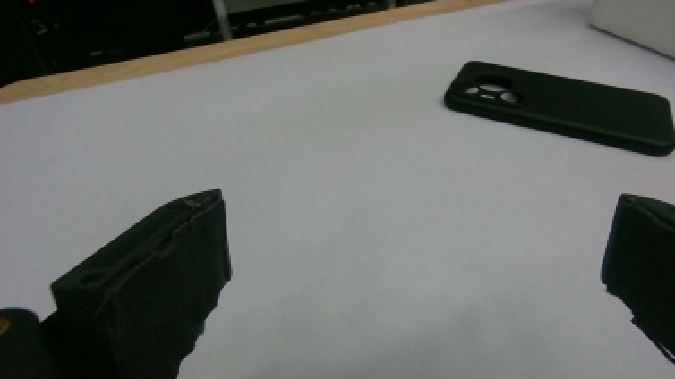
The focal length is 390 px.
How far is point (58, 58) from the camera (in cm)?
131.8
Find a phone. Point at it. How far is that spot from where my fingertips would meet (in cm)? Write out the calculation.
Where the fingertips would meet: pixel (412, 219), depth: about 11.4 cm
Phone: pixel (561, 106), depth: about 29.3 cm
Forward = object depth - fingertip depth = 29.3 - 11.4 = 17.9 cm
Right of the fingertips: about 12.8 cm
Down from the fingertips: about -7.4 cm
Straight-line distance = sqrt(forward^2 + right^2 + down^2) = sqrt(17.9^2 + 12.8^2 + (-7.4)^2) = 23.2 cm
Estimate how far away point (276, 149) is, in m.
0.272
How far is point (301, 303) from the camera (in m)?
0.184
